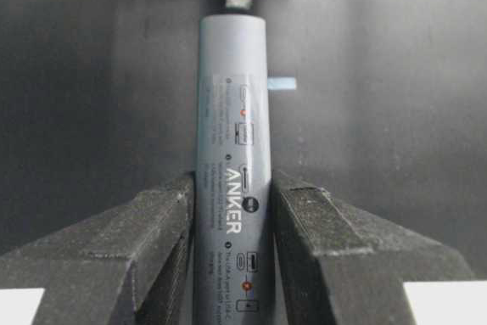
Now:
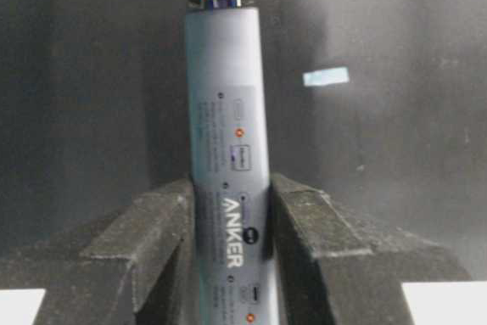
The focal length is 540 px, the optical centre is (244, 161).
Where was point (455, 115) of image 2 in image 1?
[380, 125]
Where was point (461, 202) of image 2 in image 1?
[383, 196]
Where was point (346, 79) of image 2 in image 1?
[294, 86]
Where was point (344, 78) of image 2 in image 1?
[292, 86]
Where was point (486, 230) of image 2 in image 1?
[404, 221]
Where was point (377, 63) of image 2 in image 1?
[320, 77]
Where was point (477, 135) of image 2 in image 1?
[397, 142]
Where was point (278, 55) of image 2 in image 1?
hidden
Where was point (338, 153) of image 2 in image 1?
[283, 145]
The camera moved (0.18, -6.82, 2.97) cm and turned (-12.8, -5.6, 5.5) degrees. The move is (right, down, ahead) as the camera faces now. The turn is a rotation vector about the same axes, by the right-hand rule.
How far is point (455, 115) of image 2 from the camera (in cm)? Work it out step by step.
In image 1: (380, 125)
Lens distortion: small
Without the rotation = (380, 125) rotated by (12.8, 5.6, -5.5) degrees = (435, -20)
Shift in y = -20 - 115 = -135 px
Pixels from centre = -20 - 161 = -181 px
Depth = (focal length × move down - pixels from centre × move ahead) / shift = (540 × (-6.82) - (-181) × 2.97) / (-135) = (-3682.8 - (-537.57)) / (-135) = -3145.23 / (-135) = 23.3 cm
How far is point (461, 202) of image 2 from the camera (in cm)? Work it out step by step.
In image 1: (383, 196)
Lens distortion: small
Without the rotation = (383, 196) rotated by (12.8, 5.6, -5.5) degrees = (440, 57)
Shift in y = 57 - 202 = -145 px
Pixels from centre = 57 - 161 = -104 px
Depth = (focal length × move down - pixels from centre × move ahead) / shift = (540 × (-6.82) - (-104) × 2.97) / (-145) = (-3682.8 - (-308.88)) / (-145) = -3373.92 / (-145) = 23.3 cm
